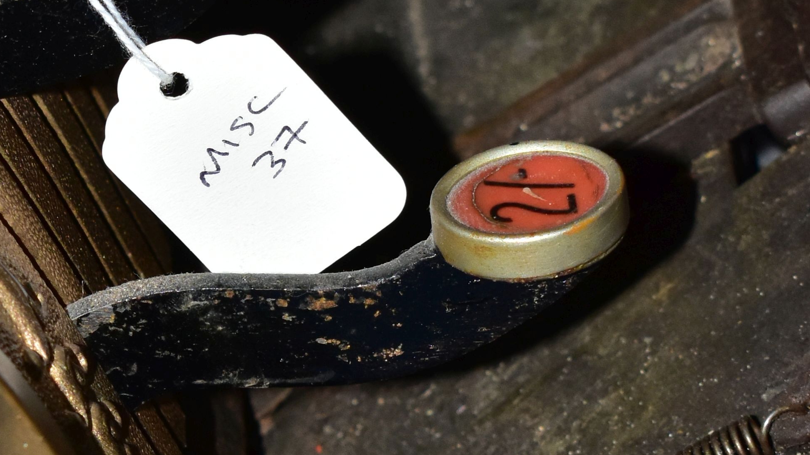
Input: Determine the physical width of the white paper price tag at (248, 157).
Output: About 2.6 cm.
